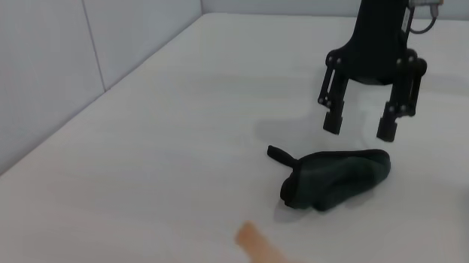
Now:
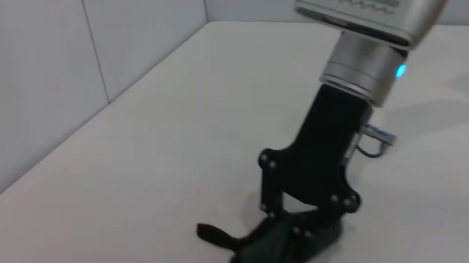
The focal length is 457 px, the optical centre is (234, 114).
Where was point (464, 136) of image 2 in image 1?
[447, 127]
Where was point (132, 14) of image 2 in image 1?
[128, 5]
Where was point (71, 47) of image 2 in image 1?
[69, 36]
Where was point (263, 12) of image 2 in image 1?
[257, 5]
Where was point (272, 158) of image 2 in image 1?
moved
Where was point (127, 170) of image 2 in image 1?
[123, 156]
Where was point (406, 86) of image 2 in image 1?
hidden
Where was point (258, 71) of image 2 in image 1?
[252, 63]
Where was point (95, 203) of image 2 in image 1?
[92, 186]
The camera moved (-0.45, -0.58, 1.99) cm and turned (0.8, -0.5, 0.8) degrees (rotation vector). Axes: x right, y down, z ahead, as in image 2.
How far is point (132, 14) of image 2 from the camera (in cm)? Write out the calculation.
Same point in image 1: (128, 5)
Lens distortion: small
Corrected for the turn = (128, 5) rotated by (-0.8, 0.5, -0.8) degrees = (131, 13)
Disparity in x = 131 - 132 = -1 px, too small to triangulate
Depth ≈ 71.8 cm
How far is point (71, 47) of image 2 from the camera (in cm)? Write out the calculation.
Same point in image 1: (69, 36)
Lens distortion: small
Corrected for the turn = (69, 36) rotated by (-0.8, 0.5, -0.8) degrees = (73, 45)
Disparity in x = 73 - 71 = 2 px, too small to triangulate
Depth ≈ 59.8 cm
